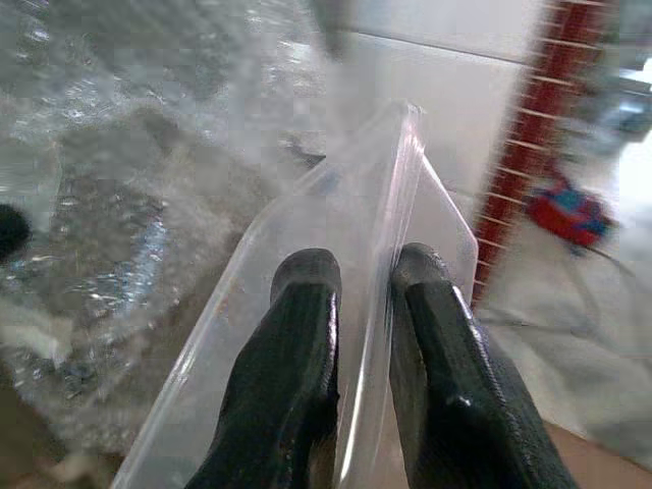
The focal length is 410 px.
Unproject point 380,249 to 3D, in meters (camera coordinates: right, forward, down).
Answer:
(0.013, 0.096, 0.002)

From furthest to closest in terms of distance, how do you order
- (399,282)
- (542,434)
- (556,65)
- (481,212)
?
(481,212), (556,65), (399,282), (542,434)

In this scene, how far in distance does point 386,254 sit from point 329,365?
0.039 metres

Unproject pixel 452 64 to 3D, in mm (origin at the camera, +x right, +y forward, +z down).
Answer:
(186, 609, -257)

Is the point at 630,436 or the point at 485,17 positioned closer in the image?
the point at 485,17

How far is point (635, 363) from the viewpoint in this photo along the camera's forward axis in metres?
0.991

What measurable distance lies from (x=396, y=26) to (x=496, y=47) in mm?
149

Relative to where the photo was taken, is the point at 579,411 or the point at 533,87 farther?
the point at 579,411

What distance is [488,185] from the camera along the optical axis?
67.1 centimetres

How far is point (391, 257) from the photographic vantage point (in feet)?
0.312

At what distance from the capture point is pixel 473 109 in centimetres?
62.6

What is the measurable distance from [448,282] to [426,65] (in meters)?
0.627

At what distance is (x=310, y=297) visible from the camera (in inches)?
2.84

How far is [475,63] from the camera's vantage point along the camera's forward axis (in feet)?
1.947

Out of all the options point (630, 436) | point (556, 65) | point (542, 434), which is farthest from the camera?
point (630, 436)

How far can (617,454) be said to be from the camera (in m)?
0.843

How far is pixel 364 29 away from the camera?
64.5cm

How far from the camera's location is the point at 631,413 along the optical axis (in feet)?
2.952

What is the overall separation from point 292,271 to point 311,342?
0.021 m

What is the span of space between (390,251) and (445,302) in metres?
0.027

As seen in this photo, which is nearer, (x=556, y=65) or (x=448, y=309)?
(x=448, y=309)

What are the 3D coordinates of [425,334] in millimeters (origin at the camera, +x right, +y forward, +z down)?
(16, 67, 15)

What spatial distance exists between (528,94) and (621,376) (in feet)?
2.511
